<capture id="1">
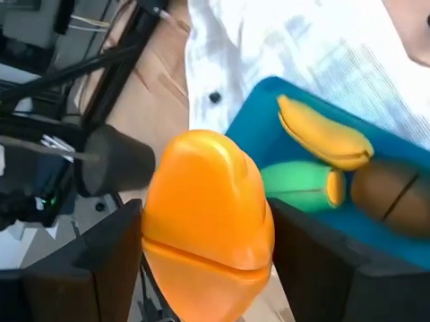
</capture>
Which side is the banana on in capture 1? Right
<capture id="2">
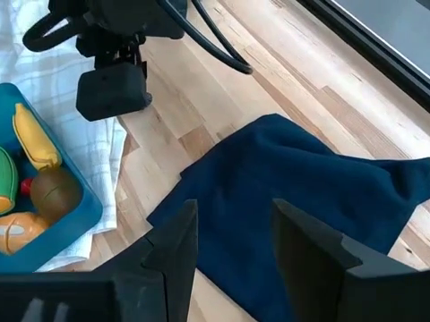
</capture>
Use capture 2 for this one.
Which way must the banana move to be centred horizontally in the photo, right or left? Right
